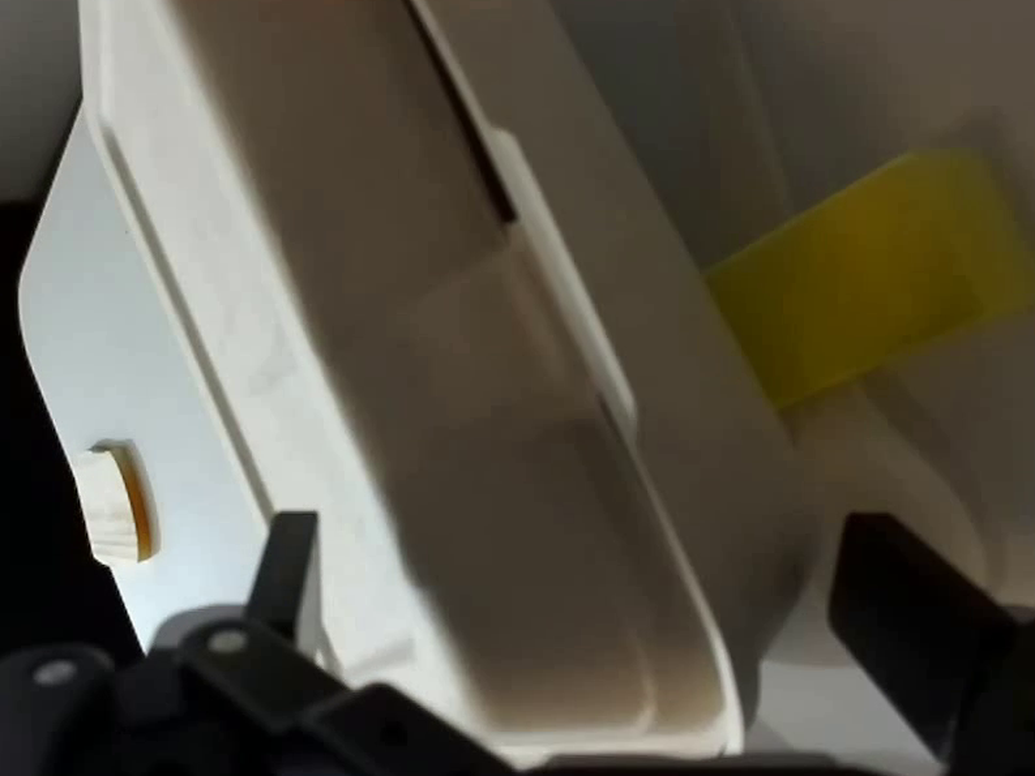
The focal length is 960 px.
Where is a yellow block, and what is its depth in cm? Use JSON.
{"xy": [905, 262], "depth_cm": 16.3}
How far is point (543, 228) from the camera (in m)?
0.143
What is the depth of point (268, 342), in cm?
19.8
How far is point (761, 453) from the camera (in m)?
0.153
